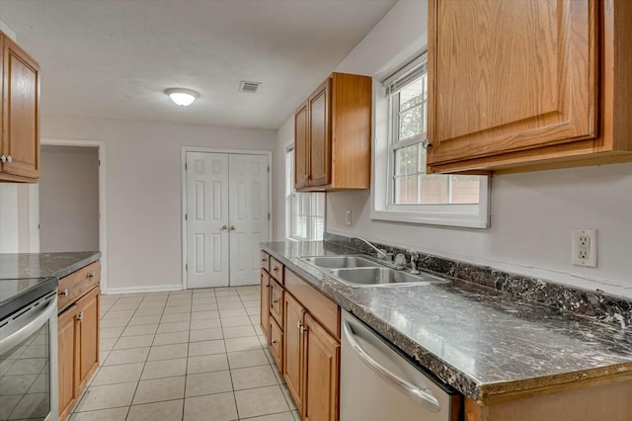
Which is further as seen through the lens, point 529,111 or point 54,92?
point 54,92

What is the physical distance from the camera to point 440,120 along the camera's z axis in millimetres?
1277

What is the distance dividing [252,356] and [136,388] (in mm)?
847

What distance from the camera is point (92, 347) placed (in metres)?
2.39

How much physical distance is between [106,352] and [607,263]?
11.1 feet

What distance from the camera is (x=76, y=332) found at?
2031 mm

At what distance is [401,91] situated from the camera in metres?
2.32

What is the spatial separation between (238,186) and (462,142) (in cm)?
450

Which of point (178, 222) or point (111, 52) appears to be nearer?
point (111, 52)

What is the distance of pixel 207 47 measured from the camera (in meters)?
2.70

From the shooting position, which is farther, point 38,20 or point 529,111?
point 38,20

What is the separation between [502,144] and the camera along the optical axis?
1.03 meters

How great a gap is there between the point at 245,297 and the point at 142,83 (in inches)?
111

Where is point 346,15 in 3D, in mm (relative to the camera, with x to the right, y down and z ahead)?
(197, -1278, 2277)

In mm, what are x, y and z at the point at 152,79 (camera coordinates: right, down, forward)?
(-1567, -1254, 3332)

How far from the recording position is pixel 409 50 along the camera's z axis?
204cm

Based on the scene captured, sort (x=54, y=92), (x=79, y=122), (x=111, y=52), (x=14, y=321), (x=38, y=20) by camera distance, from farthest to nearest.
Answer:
(x=79, y=122) > (x=54, y=92) > (x=111, y=52) > (x=38, y=20) > (x=14, y=321)

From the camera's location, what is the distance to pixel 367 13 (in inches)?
88.9

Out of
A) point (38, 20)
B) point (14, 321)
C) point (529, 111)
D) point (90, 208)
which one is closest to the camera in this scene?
point (529, 111)

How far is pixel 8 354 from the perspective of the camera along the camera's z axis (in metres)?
1.26

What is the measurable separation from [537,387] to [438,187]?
140 cm

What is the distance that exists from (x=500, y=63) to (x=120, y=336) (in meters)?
3.64

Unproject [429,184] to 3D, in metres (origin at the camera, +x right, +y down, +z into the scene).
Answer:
(0.68, -0.16, 2.09)
